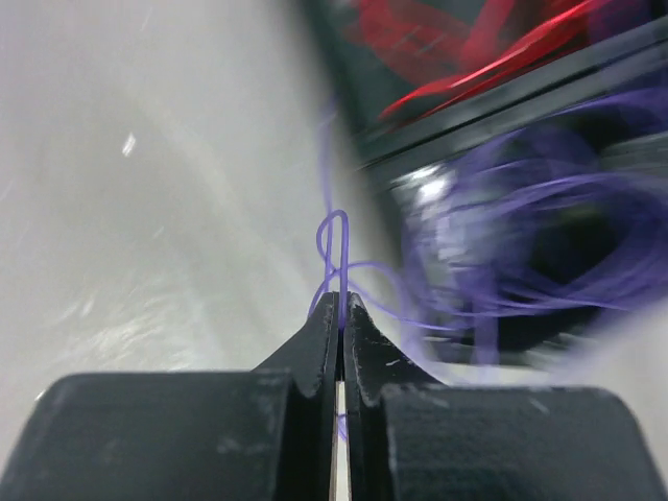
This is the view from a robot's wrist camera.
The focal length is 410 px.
From the lens, the point at (x=418, y=143) is about 7.5in away.
In this image, the depth of the point at (x=311, y=272) is roughly 10.0in.
Looking through the camera, the point at (x=406, y=437) is about 1.2in away.
